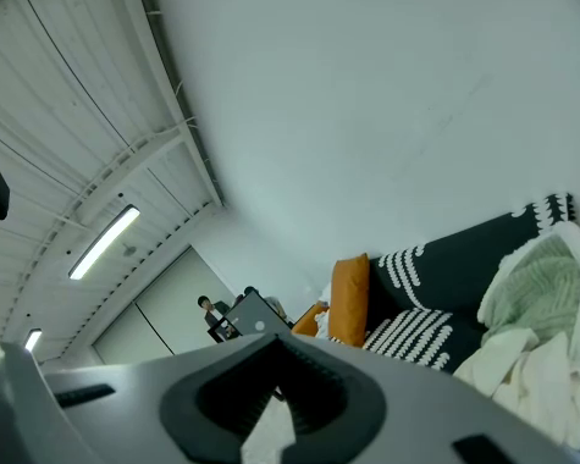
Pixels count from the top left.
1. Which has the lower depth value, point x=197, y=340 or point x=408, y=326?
point x=408, y=326
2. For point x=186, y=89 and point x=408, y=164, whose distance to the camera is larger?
point x=186, y=89
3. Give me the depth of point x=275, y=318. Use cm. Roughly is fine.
138
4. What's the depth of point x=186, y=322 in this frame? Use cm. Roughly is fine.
253
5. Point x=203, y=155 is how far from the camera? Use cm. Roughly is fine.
191
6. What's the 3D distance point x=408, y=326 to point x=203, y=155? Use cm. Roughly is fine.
232
